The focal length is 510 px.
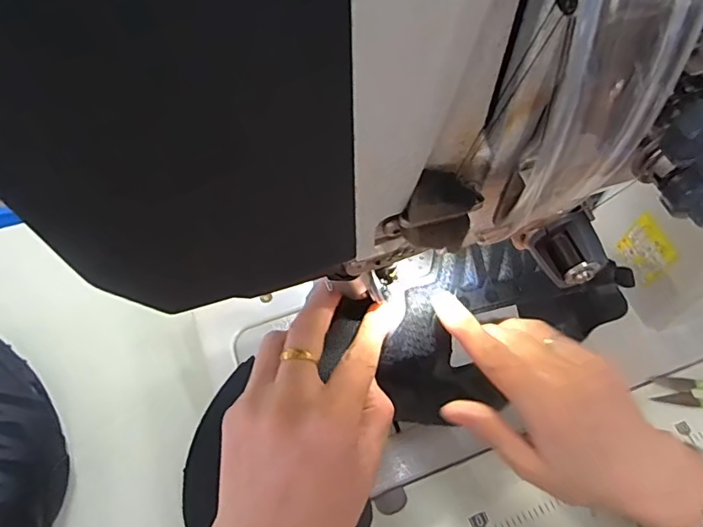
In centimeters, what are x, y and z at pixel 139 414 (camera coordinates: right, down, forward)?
(-18.6, 13.3, 46.7)

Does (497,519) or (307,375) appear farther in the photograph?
(497,519)

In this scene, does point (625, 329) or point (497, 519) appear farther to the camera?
point (625, 329)

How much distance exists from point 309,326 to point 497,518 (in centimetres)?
25.6

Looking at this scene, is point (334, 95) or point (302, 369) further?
point (302, 369)

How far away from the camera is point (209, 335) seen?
0.479 m

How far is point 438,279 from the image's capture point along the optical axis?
0.992ft

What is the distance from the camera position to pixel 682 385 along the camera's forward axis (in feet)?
1.453

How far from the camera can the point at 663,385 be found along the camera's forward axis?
44.4 centimetres

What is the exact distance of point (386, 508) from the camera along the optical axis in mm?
406

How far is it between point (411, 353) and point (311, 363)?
6.8 centimetres

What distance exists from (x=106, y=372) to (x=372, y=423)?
1.071 ft

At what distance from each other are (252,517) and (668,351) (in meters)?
0.416

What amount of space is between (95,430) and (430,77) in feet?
1.508

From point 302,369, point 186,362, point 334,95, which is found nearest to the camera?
point 334,95

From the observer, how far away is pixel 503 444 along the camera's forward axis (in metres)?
0.266

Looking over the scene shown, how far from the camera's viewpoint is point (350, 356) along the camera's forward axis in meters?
0.257

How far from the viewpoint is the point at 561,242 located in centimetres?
17.1

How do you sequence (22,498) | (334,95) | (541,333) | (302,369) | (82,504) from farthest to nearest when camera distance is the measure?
(82,504)
(22,498)
(541,333)
(302,369)
(334,95)

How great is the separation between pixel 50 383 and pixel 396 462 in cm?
31.8

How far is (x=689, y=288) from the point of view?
40.8 centimetres

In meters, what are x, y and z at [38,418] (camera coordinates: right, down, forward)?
(-0.240, 0.120, 0.413)

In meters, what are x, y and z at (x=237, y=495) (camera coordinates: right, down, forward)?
(-0.050, 0.104, 0.234)
